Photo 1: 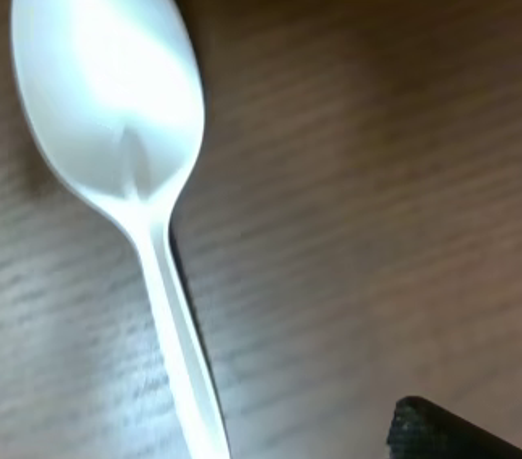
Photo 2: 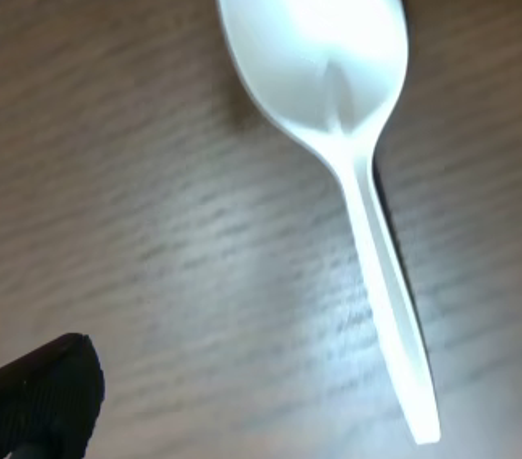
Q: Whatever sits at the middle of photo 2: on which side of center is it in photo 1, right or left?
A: left
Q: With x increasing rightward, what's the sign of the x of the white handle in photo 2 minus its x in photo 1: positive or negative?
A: positive
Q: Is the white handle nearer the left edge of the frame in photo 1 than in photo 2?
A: yes
